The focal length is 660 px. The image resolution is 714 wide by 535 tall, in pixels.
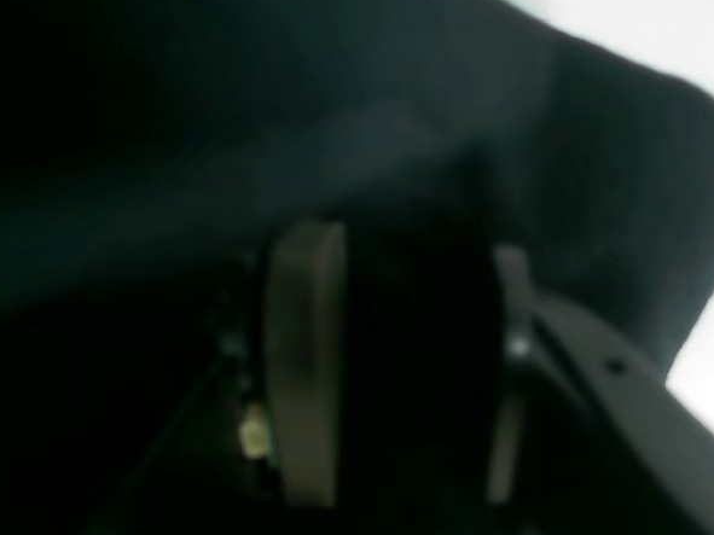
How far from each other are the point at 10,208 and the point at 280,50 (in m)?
0.059

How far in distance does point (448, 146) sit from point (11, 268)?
85mm

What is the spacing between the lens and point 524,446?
9.4cm

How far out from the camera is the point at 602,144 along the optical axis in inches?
4.63

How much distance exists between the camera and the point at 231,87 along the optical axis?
0.418ft

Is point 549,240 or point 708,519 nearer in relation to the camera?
point 708,519

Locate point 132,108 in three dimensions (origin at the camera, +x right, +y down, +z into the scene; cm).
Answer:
(-4.2, -3.0, 12.9)

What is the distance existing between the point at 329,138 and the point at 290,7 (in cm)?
2.5

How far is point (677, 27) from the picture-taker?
0.130 meters

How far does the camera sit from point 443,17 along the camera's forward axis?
4.83 inches

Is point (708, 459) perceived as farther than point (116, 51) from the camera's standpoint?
No

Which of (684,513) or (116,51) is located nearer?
(684,513)

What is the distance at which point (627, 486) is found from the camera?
0.216 ft

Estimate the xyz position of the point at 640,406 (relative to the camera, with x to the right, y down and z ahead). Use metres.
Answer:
(0.032, 0.016, 0.072)

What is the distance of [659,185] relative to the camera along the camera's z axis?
115mm

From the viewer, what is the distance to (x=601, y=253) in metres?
0.116

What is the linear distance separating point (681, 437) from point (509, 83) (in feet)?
0.246

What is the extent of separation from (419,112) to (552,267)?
0.037 m

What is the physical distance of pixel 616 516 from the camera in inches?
2.72

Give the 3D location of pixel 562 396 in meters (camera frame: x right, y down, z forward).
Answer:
(0.025, 0.016, 0.079)

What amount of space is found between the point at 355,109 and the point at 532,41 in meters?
0.035
